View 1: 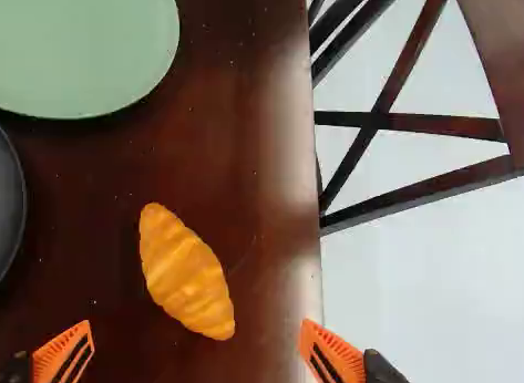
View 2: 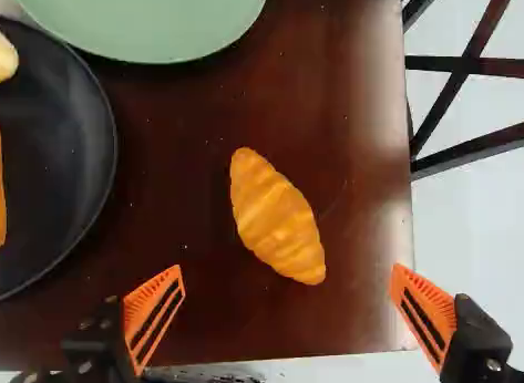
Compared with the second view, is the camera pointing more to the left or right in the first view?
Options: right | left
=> right
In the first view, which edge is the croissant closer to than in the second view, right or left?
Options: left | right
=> left
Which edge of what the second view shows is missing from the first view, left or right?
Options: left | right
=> left
